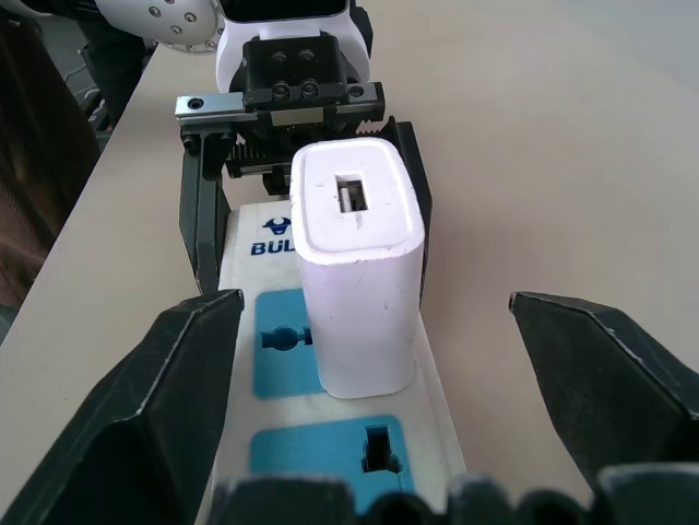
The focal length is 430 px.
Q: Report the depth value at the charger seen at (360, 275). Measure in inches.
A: About 3.4 inches
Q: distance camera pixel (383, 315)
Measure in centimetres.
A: About 9.2 centimetres
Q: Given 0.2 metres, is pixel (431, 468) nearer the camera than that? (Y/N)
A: Y
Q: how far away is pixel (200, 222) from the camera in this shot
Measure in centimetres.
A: About 15.0 centimetres
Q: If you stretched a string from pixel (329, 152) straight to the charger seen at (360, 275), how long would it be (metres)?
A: About 0.039 metres
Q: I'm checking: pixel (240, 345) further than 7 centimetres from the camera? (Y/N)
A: Y
